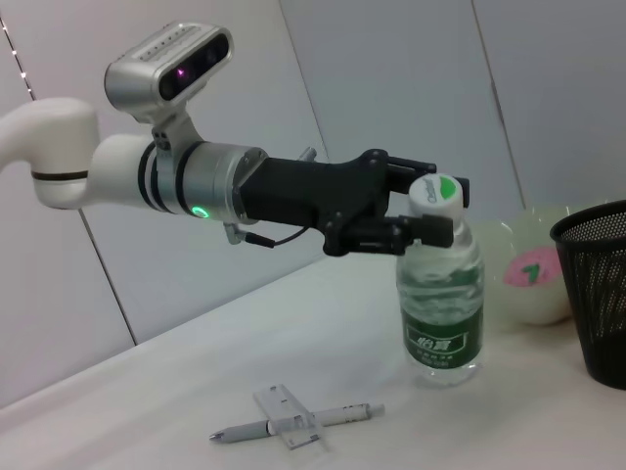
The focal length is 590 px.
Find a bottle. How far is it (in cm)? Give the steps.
Pixel: (440, 281)
Edges: (396, 280), (483, 280)
Size in pixels = 483 - 396 = 87 px
Actual size ≈ 6.2 cm
Depth = focal length * actual size / size in pixels = 590 * 6.2 / 87 = 42.0 cm
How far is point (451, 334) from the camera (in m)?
0.42
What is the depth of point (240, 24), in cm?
92.6
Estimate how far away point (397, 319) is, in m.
0.63
